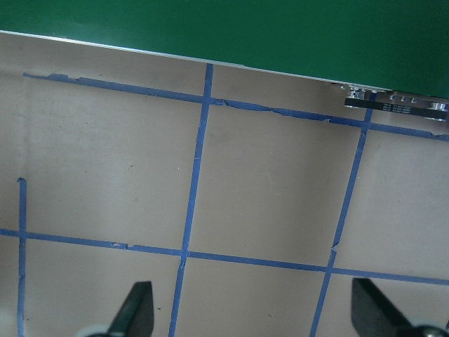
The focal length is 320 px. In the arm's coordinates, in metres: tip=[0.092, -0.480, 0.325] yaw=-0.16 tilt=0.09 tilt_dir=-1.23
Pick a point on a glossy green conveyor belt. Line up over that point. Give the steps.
Glossy green conveyor belt: pixel (382, 43)
Where the gripper would land: (224, 169)
Offset right in the picture ≈ 0.187 m
Offset up in the picture ≈ 0.162 m
Picture right, in the arm's axes = (cos(yaw), sin(yaw)) = (cos(-0.16), sin(-0.16)) = (0.987, -0.159)
Picture up, in the arm's axes = (-sin(yaw), cos(yaw)) = (0.159, 0.987)
Move = offset right · picture right + offset up · picture up = 0.187 · (0.987, -0.159) + 0.162 · (0.159, 0.987) = (0.210, 0.130) m
New position = tip + move = (0.092, -0.480) + (0.210, 0.130) = (0.302, -0.350) m
Distance to move = √(0.210² + 0.130²) = 0.247 m
Already lined up (within 0.02 m)? 0.247 ≥ 0.02, so no
